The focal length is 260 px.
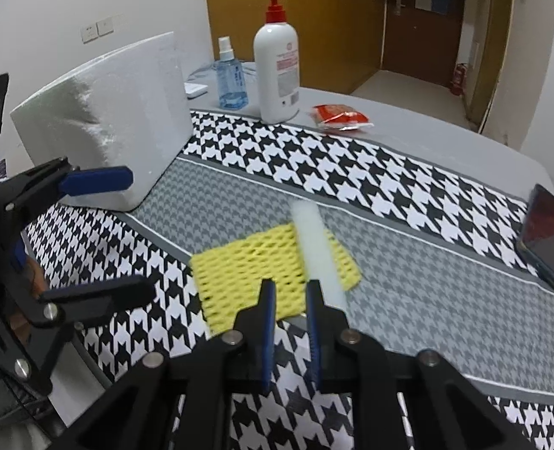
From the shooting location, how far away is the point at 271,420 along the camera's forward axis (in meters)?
0.126

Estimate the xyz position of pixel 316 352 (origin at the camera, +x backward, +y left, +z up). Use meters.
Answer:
(-0.079, -0.013, -0.042)

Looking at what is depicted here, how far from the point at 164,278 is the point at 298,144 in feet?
0.725

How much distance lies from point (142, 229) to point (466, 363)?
0.305 metres

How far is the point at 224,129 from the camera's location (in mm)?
362

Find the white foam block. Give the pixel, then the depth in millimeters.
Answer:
(110,108), 190 millimeters

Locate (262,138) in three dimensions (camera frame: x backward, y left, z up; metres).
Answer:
(-0.333, 0.020, 0.114)

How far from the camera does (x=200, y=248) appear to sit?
21.9 cm

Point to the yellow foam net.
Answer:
(247, 266)

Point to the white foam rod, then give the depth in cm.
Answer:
(315, 245), 18.7 cm

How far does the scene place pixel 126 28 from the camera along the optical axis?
870mm

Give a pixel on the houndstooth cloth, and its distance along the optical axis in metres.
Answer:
(375,185), 0.255 metres

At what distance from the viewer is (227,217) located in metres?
0.241

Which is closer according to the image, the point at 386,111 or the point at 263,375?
the point at 263,375

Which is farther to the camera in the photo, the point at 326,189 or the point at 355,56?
the point at 355,56

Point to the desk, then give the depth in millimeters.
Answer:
[422,143], 306 millimeters

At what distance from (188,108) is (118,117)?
0.141m

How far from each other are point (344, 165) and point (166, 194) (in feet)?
0.662

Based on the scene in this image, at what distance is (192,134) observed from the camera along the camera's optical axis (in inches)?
14.02

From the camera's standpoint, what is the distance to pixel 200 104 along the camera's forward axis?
17.63 inches

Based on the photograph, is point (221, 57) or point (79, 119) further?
point (221, 57)

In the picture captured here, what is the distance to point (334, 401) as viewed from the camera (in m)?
0.131
